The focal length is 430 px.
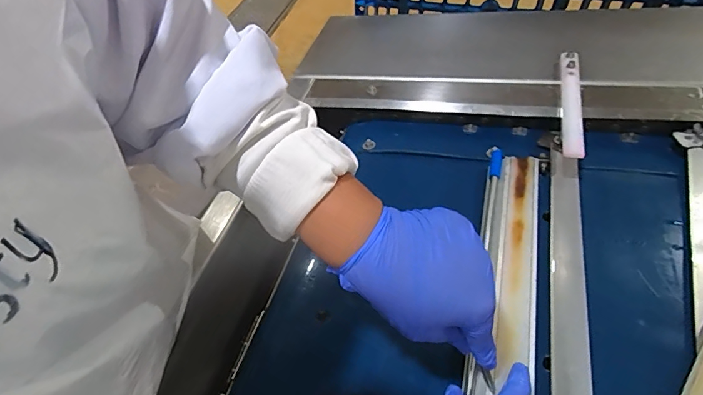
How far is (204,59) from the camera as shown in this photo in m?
0.27

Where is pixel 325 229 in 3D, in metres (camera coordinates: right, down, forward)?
(-0.016, 0.020, 0.273)

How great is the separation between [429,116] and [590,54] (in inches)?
9.55

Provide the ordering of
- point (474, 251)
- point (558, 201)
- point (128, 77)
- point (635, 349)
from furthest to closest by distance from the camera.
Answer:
point (558, 201)
point (635, 349)
point (474, 251)
point (128, 77)

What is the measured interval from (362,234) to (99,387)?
166mm

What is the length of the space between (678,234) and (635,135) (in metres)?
0.15

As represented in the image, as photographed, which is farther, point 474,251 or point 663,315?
point 663,315

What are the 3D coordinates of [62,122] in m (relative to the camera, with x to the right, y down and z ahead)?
(-0.118, -0.030, 0.177)

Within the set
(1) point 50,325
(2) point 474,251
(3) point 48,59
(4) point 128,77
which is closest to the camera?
(3) point 48,59

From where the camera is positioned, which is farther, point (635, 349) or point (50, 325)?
point (635, 349)

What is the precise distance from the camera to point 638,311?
15.30 inches

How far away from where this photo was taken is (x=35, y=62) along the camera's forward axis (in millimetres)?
158

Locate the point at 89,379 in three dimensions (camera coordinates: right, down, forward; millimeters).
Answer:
(-132, 92, 218)

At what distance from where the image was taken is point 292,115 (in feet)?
0.93

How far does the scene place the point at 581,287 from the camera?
0.41 metres

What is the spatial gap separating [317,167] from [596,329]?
0.983 ft

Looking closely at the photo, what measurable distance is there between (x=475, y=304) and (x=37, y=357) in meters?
0.23

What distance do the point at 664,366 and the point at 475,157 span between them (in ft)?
0.95

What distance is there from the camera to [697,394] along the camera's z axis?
1.043ft

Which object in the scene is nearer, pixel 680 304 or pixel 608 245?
pixel 680 304

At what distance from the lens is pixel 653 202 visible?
46.2cm

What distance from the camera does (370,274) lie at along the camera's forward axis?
0.27m

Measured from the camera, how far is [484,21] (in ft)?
2.48
